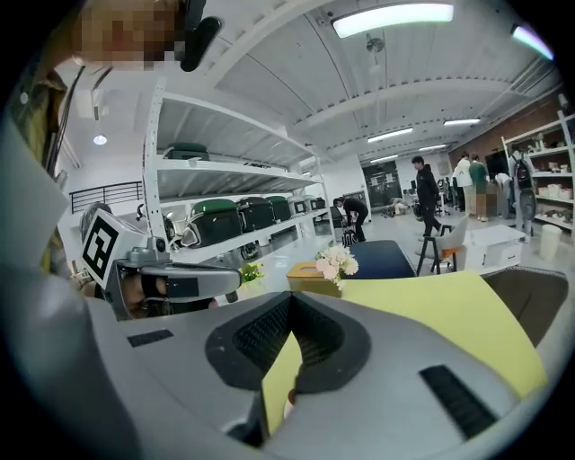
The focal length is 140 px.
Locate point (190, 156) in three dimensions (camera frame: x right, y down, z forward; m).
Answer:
(-0.616, -0.426, 0.662)

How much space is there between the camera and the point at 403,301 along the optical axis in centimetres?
32.4

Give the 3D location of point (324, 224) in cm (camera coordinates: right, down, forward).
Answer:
(147.9, -10.9, 585.9)

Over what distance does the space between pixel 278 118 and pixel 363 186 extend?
416.1 cm

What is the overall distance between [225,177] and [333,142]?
13.315 ft

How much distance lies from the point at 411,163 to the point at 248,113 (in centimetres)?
636.0

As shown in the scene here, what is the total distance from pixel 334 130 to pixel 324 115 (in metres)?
1.040

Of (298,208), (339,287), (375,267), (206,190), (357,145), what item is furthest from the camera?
(357,145)

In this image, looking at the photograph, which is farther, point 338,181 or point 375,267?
point 338,181

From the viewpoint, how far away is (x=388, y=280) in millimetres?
449

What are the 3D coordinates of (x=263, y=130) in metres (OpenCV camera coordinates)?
(-0.234, -0.821, 1.009)

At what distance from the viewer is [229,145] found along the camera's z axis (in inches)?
44.38

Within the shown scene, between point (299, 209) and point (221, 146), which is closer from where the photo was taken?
point (221, 146)

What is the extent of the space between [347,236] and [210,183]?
2643mm

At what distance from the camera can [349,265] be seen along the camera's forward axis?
419mm

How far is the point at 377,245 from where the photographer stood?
0.726m

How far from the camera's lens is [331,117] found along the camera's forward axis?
2.118 m

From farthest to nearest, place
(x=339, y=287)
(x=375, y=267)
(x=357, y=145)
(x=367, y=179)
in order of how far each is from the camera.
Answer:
(x=367, y=179) > (x=357, y=145) > (x=375, y=267) > (x=339, y=287)

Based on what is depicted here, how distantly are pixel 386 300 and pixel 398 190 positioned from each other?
20.751 feet

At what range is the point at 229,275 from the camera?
0.137 meters

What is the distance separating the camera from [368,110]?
2.156 meters

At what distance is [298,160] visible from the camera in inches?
79.23

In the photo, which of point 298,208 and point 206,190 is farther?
point 298,208
